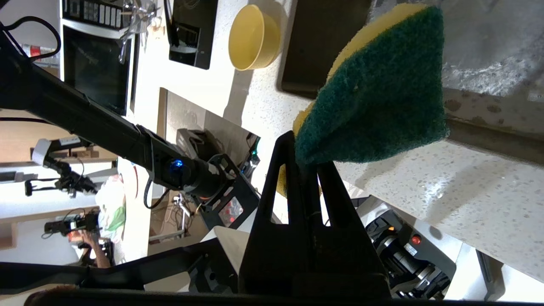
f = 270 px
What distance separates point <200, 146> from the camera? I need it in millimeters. Around 2245 millimeters.
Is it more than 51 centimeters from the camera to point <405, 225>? Yes.
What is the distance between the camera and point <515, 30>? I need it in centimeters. Around 40.3 centimeters.
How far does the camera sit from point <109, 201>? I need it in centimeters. Around 151.5 centimeters.
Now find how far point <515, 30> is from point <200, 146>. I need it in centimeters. Around 208.1 centimeters.
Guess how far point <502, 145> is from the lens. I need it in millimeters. Around 309 millimeters.
